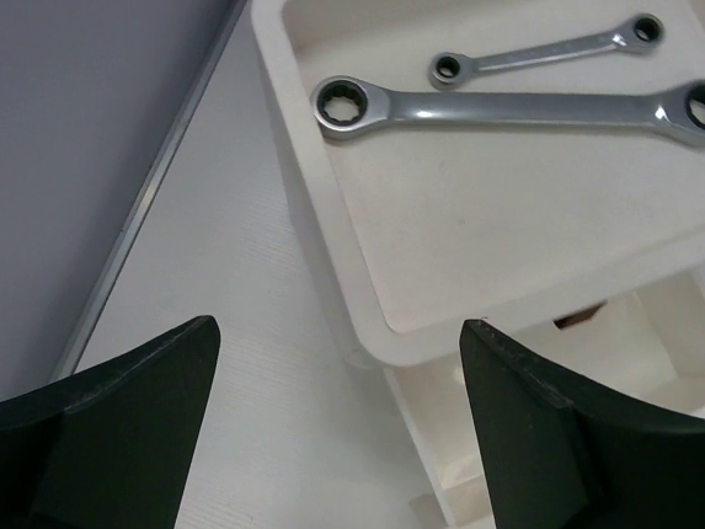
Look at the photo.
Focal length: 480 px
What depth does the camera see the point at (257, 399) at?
45cm.
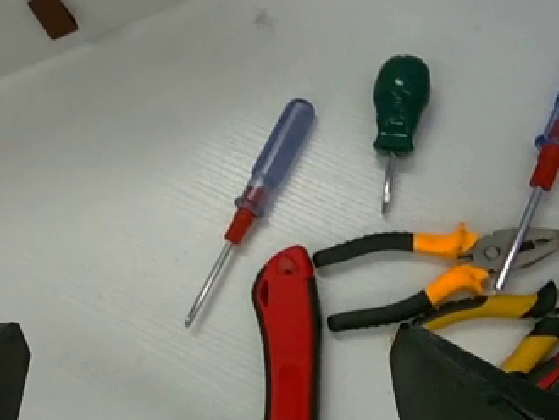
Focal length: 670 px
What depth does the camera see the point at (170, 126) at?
46cm.
